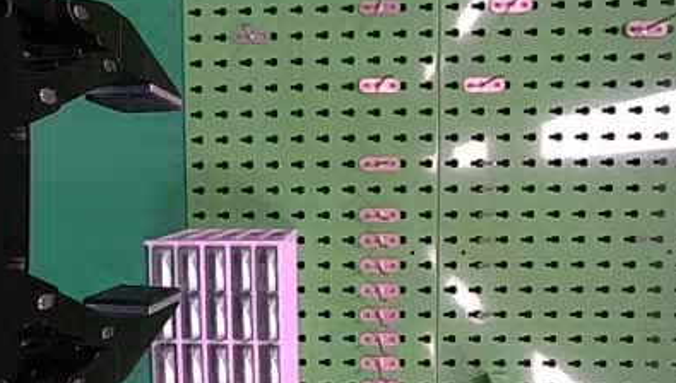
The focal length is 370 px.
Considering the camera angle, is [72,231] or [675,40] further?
[675,40]

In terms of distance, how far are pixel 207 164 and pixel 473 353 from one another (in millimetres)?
647

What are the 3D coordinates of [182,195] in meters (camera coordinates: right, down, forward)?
(-0.305, 0.009, 0.720)

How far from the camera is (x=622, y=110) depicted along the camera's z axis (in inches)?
27.61

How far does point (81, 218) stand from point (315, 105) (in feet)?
1.425

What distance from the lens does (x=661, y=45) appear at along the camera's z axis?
0.695 m

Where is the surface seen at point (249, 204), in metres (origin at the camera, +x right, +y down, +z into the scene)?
(-0.176, 0.026, 0.732)

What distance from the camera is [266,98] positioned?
0.724m

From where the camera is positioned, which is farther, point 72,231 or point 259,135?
point 259,135

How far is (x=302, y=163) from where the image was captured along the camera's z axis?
2.470 feet

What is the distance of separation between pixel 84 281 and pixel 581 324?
84.9 cm

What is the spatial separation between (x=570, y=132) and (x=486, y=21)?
0.267 metres

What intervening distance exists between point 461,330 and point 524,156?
36.4cm

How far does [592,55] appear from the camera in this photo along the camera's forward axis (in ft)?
2.298

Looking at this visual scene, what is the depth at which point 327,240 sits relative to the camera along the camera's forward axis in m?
0.751

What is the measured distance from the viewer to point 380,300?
0.729m

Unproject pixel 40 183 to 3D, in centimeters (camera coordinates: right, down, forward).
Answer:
(-31.4, -0.8, 38.5)

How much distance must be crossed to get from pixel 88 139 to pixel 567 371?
91.6 centimetres

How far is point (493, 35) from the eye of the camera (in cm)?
70.6

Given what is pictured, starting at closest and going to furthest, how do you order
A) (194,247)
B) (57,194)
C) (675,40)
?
(57,194)
(194,247)
(675,40)

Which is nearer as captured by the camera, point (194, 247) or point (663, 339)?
point (194, 247)

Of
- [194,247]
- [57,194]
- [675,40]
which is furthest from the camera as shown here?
[675,40]

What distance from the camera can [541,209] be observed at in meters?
0.713
